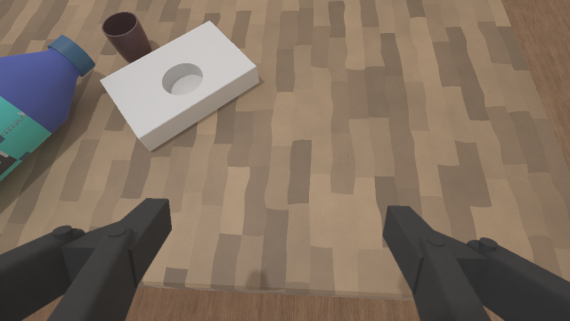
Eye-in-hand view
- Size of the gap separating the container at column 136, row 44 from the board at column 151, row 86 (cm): 1.7
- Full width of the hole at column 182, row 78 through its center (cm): 3.3
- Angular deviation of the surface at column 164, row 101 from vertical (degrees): 90
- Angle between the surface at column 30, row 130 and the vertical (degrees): 2
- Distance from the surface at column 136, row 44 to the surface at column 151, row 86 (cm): 5.3
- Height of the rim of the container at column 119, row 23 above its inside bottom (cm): 2.9
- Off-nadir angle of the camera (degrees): 27
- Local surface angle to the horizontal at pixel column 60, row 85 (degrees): 81
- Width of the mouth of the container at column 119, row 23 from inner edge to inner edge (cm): 2.8
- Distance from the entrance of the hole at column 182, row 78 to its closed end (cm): 1.3
